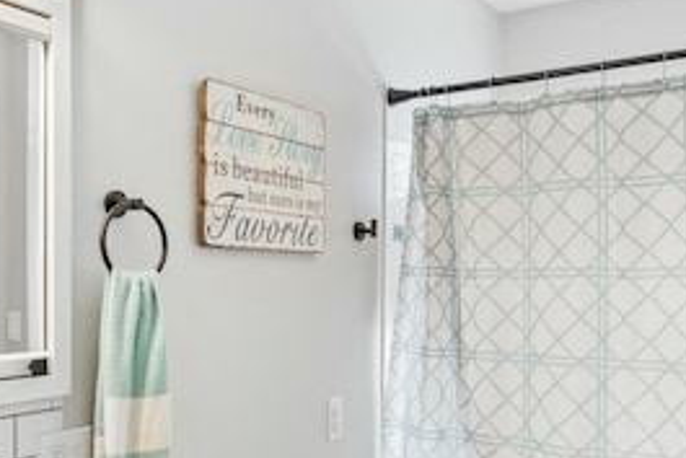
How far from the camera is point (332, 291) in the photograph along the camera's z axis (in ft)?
6.95

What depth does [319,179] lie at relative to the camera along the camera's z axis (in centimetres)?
204

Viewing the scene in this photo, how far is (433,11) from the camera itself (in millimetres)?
2665

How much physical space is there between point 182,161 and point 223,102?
175mm

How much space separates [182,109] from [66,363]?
591 mm

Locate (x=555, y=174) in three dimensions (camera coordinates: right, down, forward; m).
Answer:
(0.54, -0.13, 2.16)

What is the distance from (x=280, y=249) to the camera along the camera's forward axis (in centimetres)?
190

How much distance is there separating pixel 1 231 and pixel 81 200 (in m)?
0.18

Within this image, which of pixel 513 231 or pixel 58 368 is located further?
pixel 513 231

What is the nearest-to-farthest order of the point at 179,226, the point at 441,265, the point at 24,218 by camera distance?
the point at 24,218 → the point at 179,226 → the point at 441,265

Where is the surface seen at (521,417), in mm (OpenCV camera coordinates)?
(469, 506, 2104)

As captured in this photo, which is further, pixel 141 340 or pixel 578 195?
pixel 578 195

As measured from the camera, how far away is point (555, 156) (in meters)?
2.16

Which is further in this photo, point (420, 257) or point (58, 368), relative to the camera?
point (420, 257)

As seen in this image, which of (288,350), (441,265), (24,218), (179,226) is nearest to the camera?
(24,218)

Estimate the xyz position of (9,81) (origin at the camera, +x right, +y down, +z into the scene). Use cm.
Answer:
(-54, -23, 132)

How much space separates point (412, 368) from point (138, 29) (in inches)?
46.4

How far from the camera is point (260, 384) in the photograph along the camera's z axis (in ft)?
5.97

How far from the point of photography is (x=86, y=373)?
55.0 inches

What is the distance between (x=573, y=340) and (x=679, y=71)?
1311 mm

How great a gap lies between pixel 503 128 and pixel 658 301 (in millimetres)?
608

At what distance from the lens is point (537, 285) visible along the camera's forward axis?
2138 mm

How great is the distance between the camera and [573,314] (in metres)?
2.08
